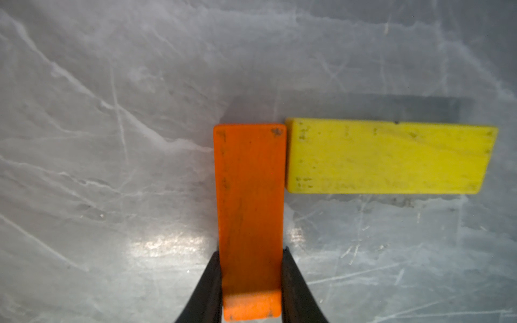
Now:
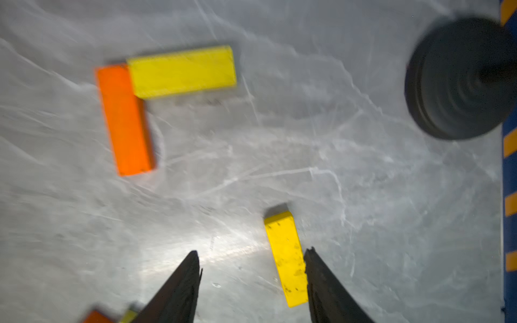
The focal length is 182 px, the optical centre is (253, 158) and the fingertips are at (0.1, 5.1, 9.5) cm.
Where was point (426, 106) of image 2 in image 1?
out of view
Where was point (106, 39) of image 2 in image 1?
[239, 55]
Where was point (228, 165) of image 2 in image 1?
[389, 296]
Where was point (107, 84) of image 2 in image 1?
[233, 160]
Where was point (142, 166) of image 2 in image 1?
[270, 311]
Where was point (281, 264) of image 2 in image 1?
out of view
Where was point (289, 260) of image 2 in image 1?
out of view
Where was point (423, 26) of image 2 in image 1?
out of view
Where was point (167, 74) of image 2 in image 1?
[363, 161]
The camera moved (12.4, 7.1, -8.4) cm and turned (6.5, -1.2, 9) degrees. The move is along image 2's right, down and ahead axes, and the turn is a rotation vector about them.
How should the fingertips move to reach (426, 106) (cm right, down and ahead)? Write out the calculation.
In image 1: out of view, so can't triangulate
Depth by eye ≈ 18.1 cm
Right of the camera ≈ 17.4 cm
Down from the camera ≈ -4.7 cm
From the fingertips = (right, down, depth) - fingertips = (17.4, -4.7, 18.1) - (0.1, 5.1, 9.5) = (17.3, -9.8, 8.6) cm
Would the fingertips close on that exact spot? no
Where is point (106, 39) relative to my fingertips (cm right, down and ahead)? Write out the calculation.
In image 1: (239, 55)
Lens distortion: small
With the camera's turn undone = (239, 55) rotated by (-6.5, 1.2, -9) degrees = (230, 84)
Disparity in x = 230 - 106 = 124 px
Pixels from centre = 230 - 253 = -23 px
Depth = (focal length × move right - pixels from centre × move ahead) / disparity = (182 × 12.4 - (-23) × (-8.4)) / 124 = (2256.8 - 193.2) / 124 = 2063.6 / 124 = 16.6 cm
Right of the camera ≈ -13.4 cm
Down from the camera ≈ -10.1 cm
From the fingertips = (right, down, depth) - fingertips = (-13.4, -10.1, 16.6) - (0.1, 5.1, 9.5) = (-13.5, -15.2, 7.1) cm
Would the fingertips close on that exact spot? no
